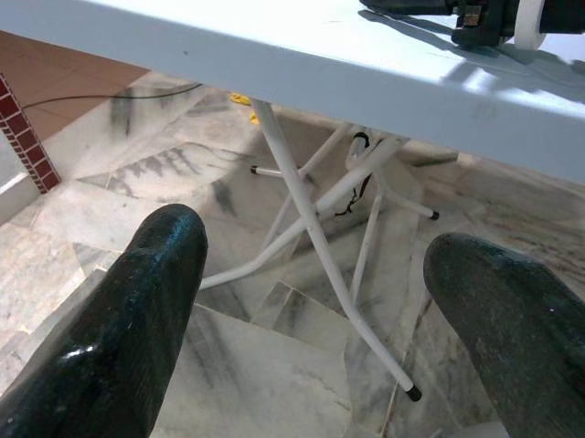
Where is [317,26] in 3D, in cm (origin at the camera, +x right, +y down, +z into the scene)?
(1.4, -12.0, 23.1)

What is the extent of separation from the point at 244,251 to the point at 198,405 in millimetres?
382

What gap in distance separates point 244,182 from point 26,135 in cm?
59.4

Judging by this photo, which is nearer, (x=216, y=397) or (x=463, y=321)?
(x=463, y=321)

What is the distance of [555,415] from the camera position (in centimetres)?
6.1

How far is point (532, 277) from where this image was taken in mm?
71

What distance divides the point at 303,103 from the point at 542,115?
13.4cm

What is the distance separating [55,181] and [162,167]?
0.307 meters

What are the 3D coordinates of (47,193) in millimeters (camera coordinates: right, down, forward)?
(-736, -68, 1091)

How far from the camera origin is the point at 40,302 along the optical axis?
2.877 feet

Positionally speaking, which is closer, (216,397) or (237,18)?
(237,18)

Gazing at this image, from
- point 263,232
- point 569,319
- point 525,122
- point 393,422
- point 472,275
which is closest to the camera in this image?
point 569,319

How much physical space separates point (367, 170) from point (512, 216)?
0.818 metres

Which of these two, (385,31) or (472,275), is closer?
(472,275)

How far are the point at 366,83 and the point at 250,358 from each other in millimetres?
758

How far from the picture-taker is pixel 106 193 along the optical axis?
3.620 feet

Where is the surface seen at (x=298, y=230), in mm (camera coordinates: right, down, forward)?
(5, 27, 732)

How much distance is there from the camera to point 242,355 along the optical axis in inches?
33.21

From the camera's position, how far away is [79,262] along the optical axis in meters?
0.950

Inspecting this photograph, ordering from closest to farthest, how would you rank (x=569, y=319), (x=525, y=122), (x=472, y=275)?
(x=569, y=319), (x=472, y=275), (x=525, y=122)

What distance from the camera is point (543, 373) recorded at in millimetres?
62

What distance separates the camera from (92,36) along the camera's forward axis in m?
0.262

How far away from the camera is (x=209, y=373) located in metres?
0.819
